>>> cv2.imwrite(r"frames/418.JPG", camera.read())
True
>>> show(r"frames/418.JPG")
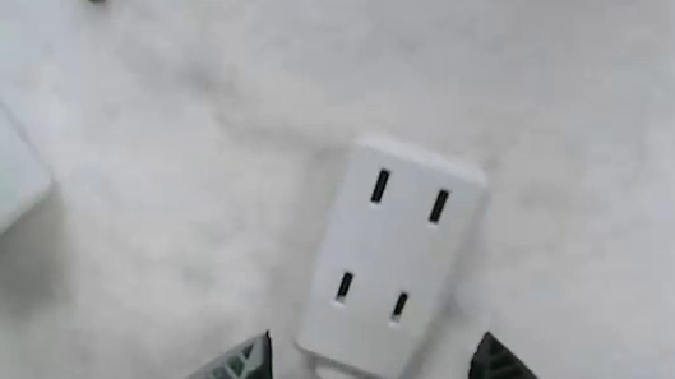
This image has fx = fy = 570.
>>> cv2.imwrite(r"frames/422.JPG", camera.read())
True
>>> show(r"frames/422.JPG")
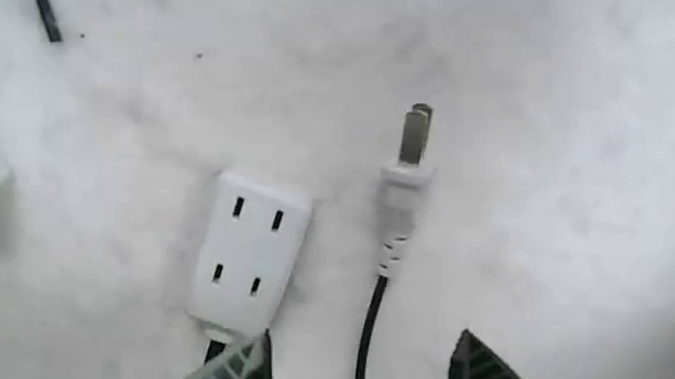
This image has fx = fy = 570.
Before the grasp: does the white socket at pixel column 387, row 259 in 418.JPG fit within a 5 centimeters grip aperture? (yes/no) Yes
